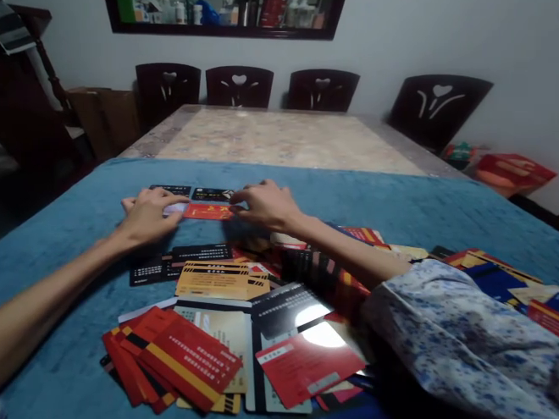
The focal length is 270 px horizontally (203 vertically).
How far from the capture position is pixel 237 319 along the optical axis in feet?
0.947

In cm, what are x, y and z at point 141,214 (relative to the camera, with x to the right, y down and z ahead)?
(-17.7, 0.9, 31.2)

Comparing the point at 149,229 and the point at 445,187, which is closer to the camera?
the point at 149,229

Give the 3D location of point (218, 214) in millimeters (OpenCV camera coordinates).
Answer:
(-112, 11, 466)

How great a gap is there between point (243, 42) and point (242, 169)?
1452 millimetres

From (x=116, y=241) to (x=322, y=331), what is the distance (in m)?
0.259

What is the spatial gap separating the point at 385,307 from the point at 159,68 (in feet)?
6.379

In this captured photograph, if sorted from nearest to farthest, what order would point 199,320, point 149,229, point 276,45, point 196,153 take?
point 199,320, point 149,229, point 196,153, point 276,45

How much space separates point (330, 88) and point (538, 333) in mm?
1836

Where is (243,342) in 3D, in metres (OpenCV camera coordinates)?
(-0.038, 0.175, 0.271)

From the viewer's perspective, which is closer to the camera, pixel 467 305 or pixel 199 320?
pixel 467 305

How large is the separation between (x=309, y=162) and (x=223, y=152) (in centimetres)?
24.2

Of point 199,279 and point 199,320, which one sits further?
point 199,279

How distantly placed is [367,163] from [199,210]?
53.1 cm

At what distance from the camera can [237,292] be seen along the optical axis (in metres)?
0.318

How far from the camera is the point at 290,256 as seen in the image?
389 millimetres

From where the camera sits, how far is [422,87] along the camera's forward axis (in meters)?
1.710

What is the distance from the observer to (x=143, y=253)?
1.169ft

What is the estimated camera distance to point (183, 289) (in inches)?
12.33

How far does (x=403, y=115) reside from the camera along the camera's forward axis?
1.796m

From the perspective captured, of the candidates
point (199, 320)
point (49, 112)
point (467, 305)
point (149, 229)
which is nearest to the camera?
point (467, 305)

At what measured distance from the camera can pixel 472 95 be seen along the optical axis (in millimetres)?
1610

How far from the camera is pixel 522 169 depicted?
1977mm
